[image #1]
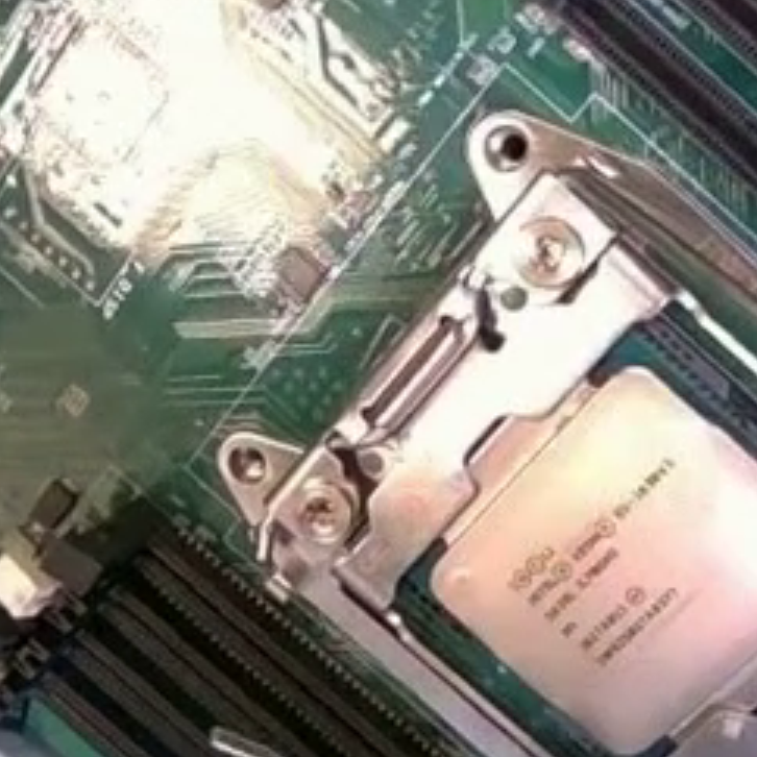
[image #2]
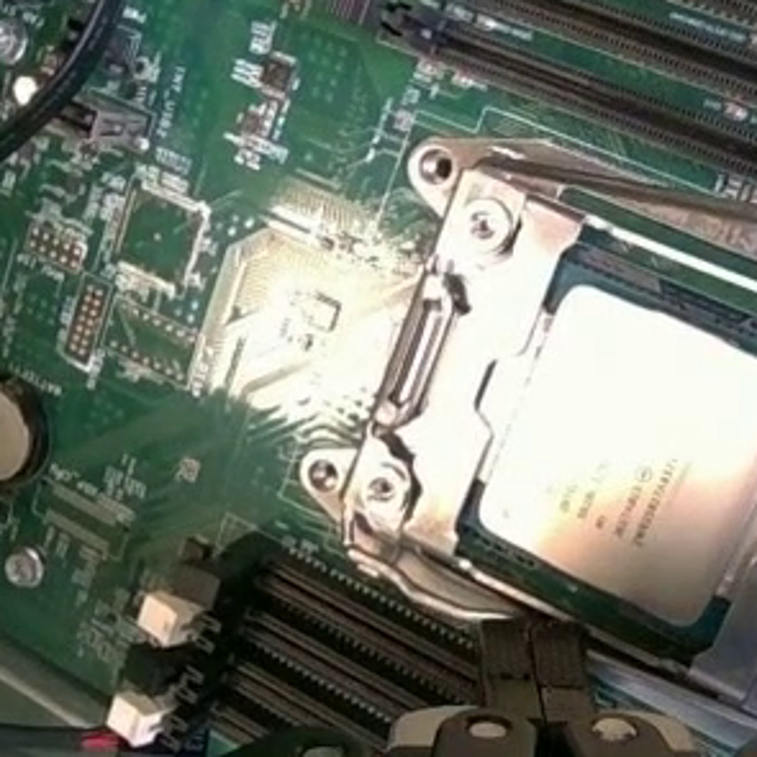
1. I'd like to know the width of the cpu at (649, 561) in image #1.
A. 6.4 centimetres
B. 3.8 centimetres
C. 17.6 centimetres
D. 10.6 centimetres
B
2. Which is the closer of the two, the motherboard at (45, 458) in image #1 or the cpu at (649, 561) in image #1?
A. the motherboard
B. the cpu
B
